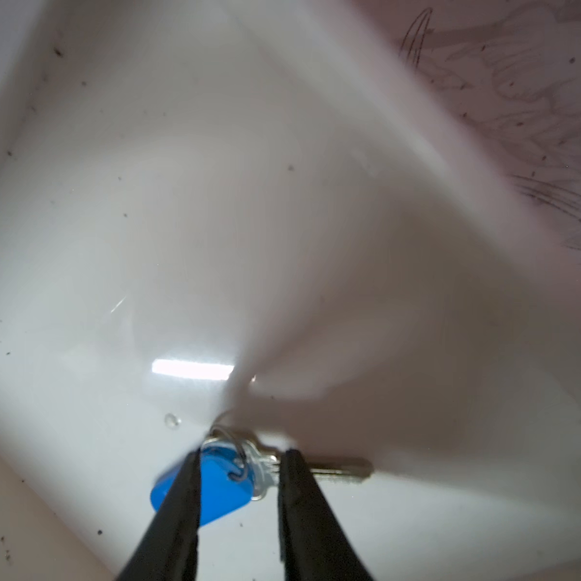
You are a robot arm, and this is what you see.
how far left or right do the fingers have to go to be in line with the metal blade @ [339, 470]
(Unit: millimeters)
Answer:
29 mm to the right
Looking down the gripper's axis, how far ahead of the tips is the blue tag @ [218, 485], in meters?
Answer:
0.007 m
